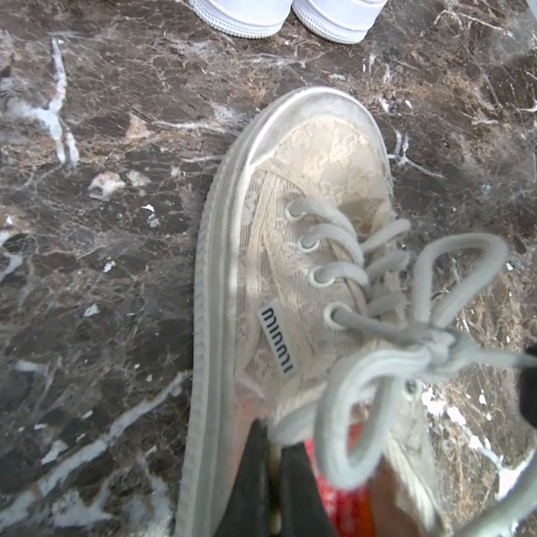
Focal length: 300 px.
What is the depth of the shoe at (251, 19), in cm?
20.6
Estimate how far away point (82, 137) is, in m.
0.15
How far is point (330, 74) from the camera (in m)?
0.24
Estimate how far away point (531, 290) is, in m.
0.26
